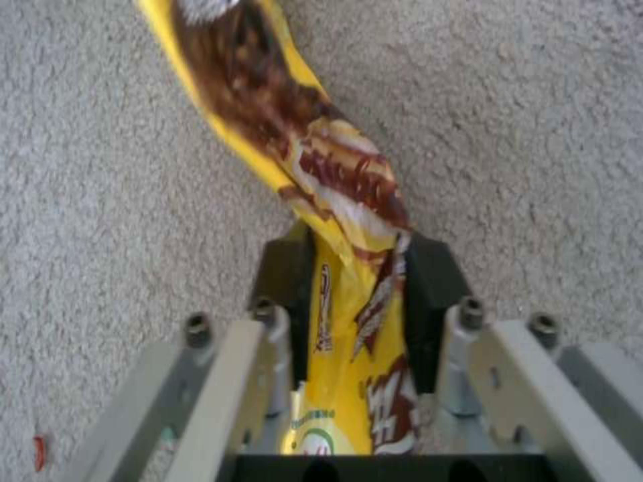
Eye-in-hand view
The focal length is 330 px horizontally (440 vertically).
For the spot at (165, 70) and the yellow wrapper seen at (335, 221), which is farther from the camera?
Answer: spot at (165, 70)
